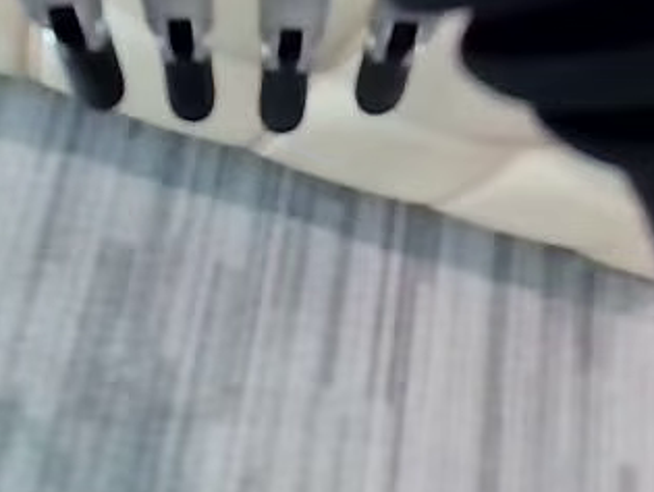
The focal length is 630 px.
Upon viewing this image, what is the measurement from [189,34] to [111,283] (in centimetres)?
46.5

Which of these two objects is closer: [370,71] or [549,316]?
[370,71]

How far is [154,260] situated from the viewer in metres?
0.595

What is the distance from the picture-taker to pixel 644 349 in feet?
2.711

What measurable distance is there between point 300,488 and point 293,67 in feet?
1.694

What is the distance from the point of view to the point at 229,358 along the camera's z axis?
60.8cm

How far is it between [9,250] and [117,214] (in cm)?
10.1

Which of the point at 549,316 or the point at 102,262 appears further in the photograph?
the point at 549,316

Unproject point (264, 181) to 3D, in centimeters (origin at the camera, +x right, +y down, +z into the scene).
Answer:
(-6.7, -6.8, 65.8)

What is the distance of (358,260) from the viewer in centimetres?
68.6

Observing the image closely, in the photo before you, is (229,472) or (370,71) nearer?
(370,71)

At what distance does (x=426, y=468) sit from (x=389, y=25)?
621 mm

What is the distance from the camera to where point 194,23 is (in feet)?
0.480

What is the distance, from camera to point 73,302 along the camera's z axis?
1.825 ft

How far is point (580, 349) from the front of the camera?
787mm

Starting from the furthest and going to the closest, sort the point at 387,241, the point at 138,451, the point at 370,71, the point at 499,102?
the point at 387,241 → the point at 138,451 → the point at 499,102 → the point at 370,71

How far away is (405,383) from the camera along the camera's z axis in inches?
26.95

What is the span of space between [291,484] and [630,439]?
0.436m

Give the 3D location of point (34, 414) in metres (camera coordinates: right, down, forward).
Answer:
(-0.253, 0.144, 0.525)

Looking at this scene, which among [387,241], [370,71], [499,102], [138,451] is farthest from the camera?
[387,241]

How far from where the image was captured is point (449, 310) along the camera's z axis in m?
0.722

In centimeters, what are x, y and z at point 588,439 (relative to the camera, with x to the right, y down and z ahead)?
(30.3, 22.6, 76.8)

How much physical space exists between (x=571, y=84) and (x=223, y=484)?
1.910 feet
